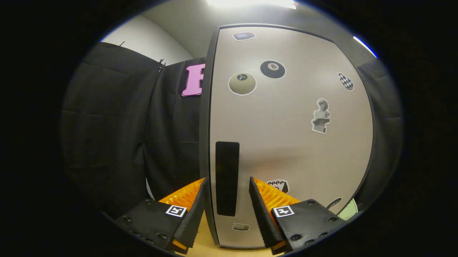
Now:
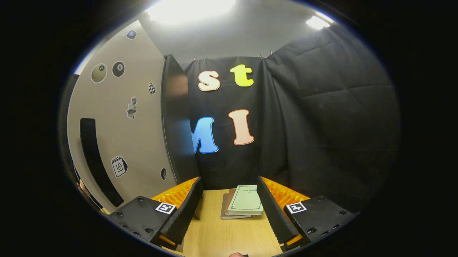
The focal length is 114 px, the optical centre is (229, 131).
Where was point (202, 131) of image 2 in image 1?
hidden
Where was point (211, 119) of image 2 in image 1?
hidden
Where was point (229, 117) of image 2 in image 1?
hidden
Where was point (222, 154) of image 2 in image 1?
hidden
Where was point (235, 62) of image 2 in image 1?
hidden
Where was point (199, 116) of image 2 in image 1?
hidden
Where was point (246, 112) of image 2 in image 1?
hidden
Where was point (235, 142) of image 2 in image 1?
hidden
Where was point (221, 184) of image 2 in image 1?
hidden
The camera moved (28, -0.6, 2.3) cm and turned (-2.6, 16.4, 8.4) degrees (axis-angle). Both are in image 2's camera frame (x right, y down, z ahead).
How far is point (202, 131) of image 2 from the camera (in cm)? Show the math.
In image 1: hidden, so can't triangulate
Depth ≈ 85.4 cm
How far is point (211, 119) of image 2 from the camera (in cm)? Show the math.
In image 1: hidden, so can't triangulate
Depth ≈ 87.2 cm
